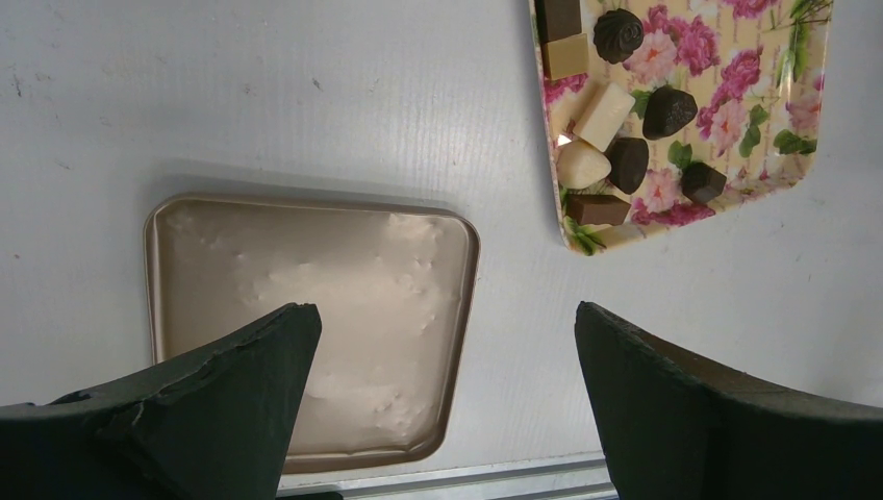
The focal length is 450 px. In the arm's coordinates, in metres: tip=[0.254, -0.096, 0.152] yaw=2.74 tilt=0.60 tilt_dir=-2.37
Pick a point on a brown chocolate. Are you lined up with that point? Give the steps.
Brown chocolate: pixel (593, 208)
Where the gripper would land if it went straight down: (389, 215)
Error right in the picture ≈ 0.127 m
Error up in the picture ≈ 0.001 m
Picture right, in the arm's axes = (cos(yaw), sin(yaw)) = (cos(2.74), sin(2.74)) = (-0.920, 0.391)
Picture up, in the arm's axes = (-sin(yaw), cos(yaw)) = (-0.391, -0.920)
Move = error right × picture right + error up × picture up = 0.127 × (-0.920, 0.391) + 0.001 × (-0.391, -0.920) = (-0.117, 0.049) m
Goal = tip + move = (0.254, -0.096) + (-0.117, 0.049) = (0.137, -0.047) m
Length of the move = √((-0.117)² + 0.049²) = 0.127 m
Lined up (within 0.02 m)? 0.127 ≥ 0.02, so no
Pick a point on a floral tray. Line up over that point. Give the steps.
Floral tray: pixel (734, 51)
Where the gripper would land if it went straight down: (389, 215)
Error right in the picture ≈ 0.234 m
Error up in the picture ≈ 0.098 m
Picture right, in the arm's axes = (cos(yaw), sin(yaw)) = (cos(2.74), sin(2.74)) = (-0.920, 0.391)
Picture up, in the arm's axes = (-sin(yaw), cos(yaw)) = (-0.391, -0.920)
Move = error right × picture right + error up × picture up = 0.234 × (-0.920, 0.391) + 0.098 × (-0.391, -0.920) = (-0.254, 0.001) m
Goal = tip + move = (0.254, -0.096) + (-0.254, 0.001) = (0.000, -0.095) m
Length of the move = √((-0.254)² + 0.001²) = 0.254 m
Lined up before moving (within 0.02 m)? 0.254 ≥ 0.02, so no
